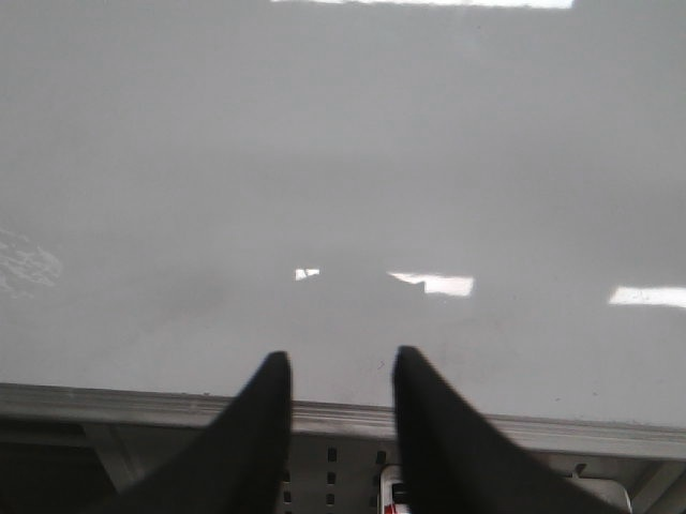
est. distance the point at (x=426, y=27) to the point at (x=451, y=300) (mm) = 155
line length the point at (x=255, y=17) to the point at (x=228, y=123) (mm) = 60
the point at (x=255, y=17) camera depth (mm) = 295
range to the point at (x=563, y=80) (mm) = 293
